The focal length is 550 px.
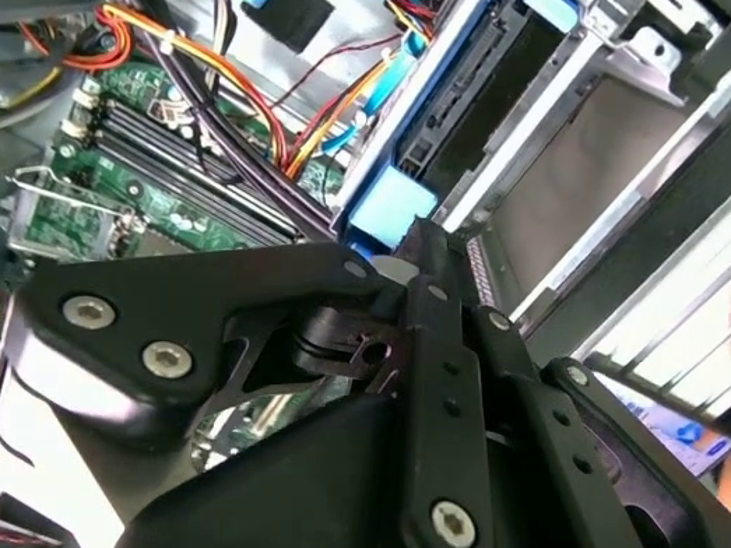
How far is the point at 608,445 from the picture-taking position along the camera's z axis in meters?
0.105

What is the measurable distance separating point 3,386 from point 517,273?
0.787 feet

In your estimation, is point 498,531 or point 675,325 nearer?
point 498,531

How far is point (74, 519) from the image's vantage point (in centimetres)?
7.1

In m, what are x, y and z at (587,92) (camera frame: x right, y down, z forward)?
(0.127, -0.103, 0.312)

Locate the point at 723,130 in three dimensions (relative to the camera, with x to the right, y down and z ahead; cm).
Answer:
(11.1, -4.5, 16.7)

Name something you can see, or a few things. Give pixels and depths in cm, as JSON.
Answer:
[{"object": "cage", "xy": [438, 115], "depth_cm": 19.0}, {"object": "disk", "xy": [393, 202], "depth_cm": 20.1}]

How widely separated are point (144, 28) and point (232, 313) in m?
0.191

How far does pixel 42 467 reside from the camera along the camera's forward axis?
74 millimetres

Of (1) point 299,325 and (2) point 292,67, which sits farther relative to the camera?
(2) point 292,67

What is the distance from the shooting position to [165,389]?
6.8 centimetres

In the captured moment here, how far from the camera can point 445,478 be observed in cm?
6.8

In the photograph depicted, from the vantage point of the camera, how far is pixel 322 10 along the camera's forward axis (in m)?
0.304

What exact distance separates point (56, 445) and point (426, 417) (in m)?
0.048

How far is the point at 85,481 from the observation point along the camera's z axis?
67mm

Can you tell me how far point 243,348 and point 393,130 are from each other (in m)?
0.123

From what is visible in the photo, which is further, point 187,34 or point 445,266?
point 187,34

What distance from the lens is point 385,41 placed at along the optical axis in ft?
1.034
